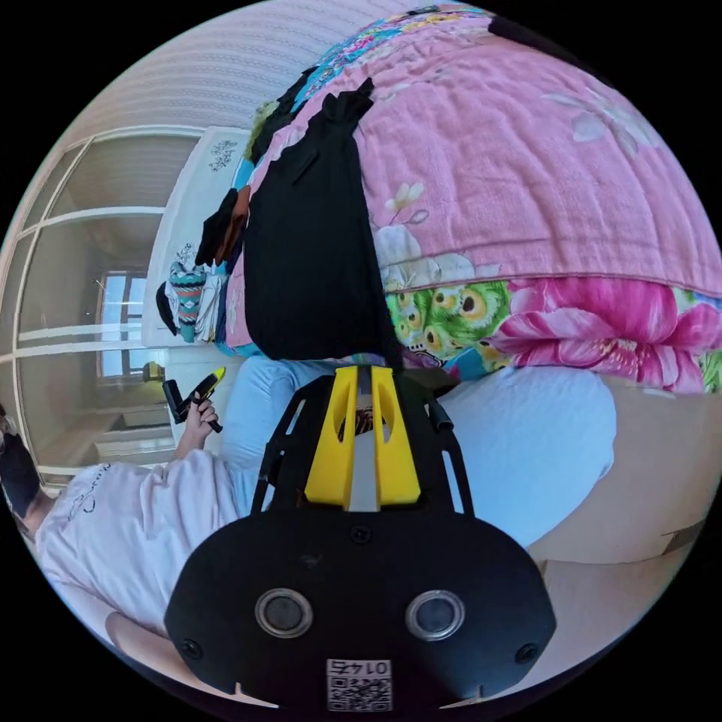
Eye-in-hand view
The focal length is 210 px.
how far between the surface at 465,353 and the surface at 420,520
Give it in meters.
Around 0.221 meters.

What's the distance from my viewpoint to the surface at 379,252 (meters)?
Depth: 0.249 meters.

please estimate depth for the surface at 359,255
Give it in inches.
I'd say 10.6 inches.

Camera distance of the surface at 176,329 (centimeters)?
I'd say 99.0 centimeters.

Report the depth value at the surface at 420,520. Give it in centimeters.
Roughly 4.6 centimeters from the viewpoint.

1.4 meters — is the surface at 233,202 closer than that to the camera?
Yes

